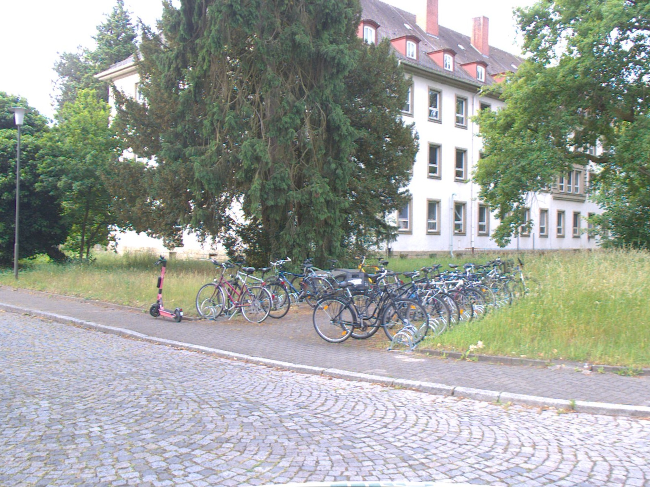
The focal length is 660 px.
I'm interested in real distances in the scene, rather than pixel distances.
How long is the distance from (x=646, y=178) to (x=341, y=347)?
85.6ft

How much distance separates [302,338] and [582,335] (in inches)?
177

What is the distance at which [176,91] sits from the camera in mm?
22311

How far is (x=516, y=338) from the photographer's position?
9.21m

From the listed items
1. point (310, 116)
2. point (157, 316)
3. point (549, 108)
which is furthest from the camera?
point (549, 108)

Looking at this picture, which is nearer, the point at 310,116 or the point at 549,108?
the point at 310,116

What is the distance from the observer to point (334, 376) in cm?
820

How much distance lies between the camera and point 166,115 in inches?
771

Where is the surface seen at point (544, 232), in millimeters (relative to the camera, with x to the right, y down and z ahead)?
(17984, -870, 53282)

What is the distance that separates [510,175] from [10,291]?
19869mm

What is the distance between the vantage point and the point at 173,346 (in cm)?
1068

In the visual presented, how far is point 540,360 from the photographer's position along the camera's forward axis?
8471 millimetres

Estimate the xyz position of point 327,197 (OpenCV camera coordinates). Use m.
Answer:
(0.08, -1.26, 18.83)

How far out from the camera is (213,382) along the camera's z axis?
770 centimetres

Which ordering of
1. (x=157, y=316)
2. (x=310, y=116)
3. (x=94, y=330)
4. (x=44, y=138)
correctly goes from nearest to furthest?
(x=94, y=330), (x=157, y=316), (x=310, y=116), (x=44, y=138)

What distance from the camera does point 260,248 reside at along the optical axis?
22.4 metres

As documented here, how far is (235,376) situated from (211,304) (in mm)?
5279

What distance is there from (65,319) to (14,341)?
3215 mm

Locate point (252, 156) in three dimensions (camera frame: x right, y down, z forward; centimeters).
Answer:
(-199, -229, 1818)

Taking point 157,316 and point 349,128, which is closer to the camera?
point 157,316

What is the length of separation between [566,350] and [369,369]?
2.67 meters

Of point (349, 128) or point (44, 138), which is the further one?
point (44, 138)

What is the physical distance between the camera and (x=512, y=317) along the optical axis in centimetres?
974
